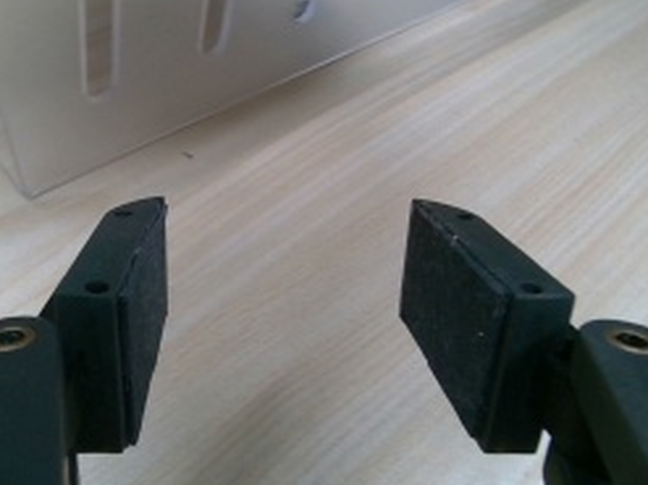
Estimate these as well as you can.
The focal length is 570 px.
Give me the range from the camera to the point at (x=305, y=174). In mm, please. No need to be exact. 194mm
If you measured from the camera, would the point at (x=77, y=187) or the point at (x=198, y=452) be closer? the point at (x=198, y=452)
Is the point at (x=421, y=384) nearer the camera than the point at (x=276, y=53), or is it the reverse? the point at (x=421, y=384)
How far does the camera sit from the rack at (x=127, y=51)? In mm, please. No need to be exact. 148mm
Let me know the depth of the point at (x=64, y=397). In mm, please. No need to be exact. 60mm
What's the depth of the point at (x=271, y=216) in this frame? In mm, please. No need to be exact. 180mm
